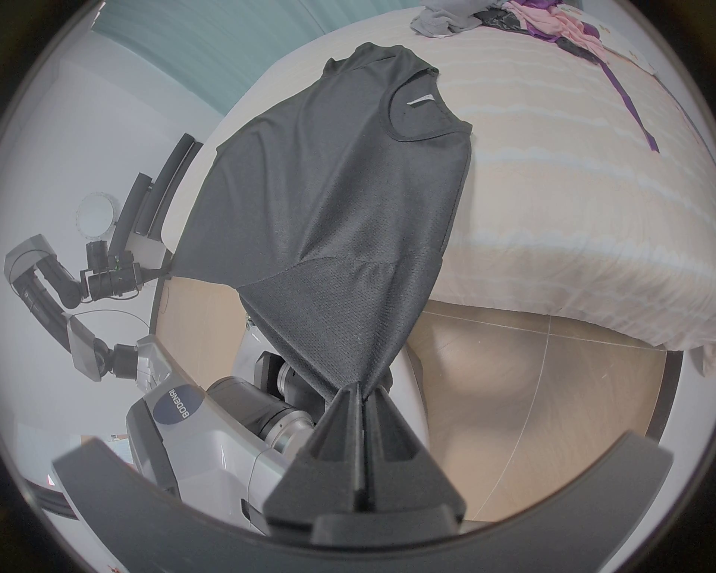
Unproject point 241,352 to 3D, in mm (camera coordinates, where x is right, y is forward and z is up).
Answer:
(-308, 454, -176)

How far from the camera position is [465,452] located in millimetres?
371

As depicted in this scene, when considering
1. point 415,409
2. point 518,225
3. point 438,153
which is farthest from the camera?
point 415,409

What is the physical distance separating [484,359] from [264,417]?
19.61 inches

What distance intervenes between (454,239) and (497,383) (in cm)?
45.9

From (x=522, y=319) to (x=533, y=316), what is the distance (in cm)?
3.5

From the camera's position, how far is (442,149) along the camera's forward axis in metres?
0.15

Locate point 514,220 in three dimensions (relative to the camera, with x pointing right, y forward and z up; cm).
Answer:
(12.3, 12.1, 5.1)

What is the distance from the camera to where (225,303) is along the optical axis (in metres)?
0.98

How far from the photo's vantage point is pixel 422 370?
0.45 m

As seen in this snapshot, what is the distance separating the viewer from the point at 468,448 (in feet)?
1.22

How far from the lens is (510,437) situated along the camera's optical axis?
335 mm

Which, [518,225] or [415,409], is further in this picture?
[415,409]

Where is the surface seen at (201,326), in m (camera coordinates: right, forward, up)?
(-1.049, 1.070, -0.270)

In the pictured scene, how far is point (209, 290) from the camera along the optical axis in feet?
3.61

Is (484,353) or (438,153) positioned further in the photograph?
(484,353)

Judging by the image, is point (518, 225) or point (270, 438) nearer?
point (518, 225)

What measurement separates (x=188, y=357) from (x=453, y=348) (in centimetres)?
167.0

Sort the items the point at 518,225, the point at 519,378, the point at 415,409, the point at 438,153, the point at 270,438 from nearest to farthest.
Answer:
the point at 518,225, the point at 438,153, the point at 270,438, the point at 415,409, the point at 519,378

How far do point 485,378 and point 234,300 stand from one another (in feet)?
3.77

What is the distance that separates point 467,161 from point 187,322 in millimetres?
1818

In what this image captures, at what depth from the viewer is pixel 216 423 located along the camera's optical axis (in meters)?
0.15

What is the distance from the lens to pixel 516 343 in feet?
1.30
